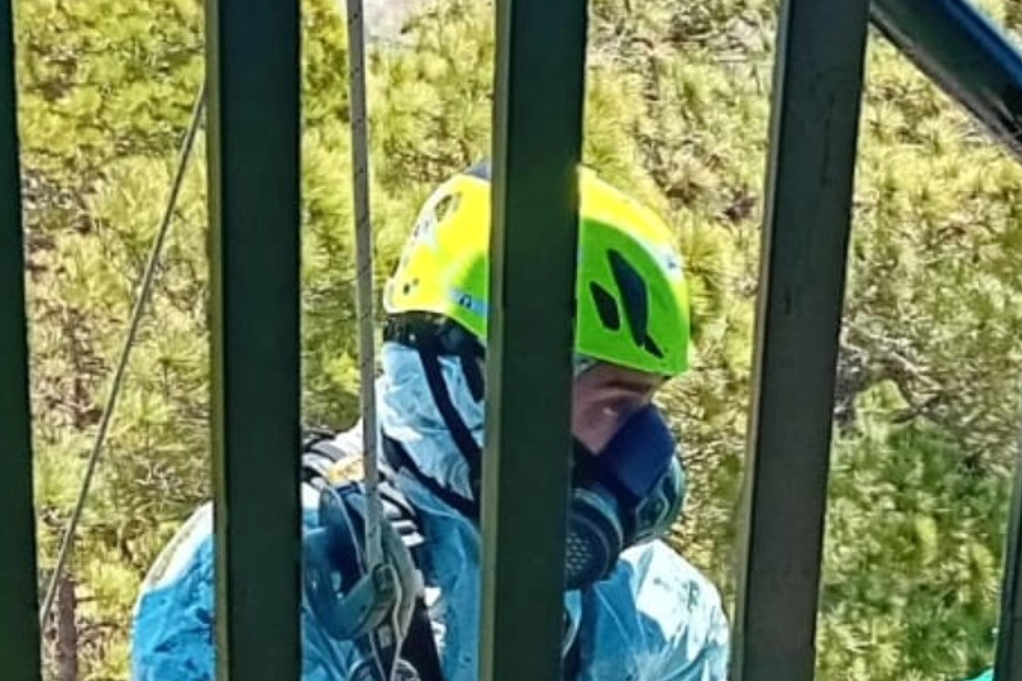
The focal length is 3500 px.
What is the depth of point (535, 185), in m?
1.864
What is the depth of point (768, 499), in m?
1.944
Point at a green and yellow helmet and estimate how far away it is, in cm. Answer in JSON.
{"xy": [604, 280], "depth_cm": 310.3}
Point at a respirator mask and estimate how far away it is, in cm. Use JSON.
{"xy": [621, 496], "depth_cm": 304.3}
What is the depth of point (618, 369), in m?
3.088
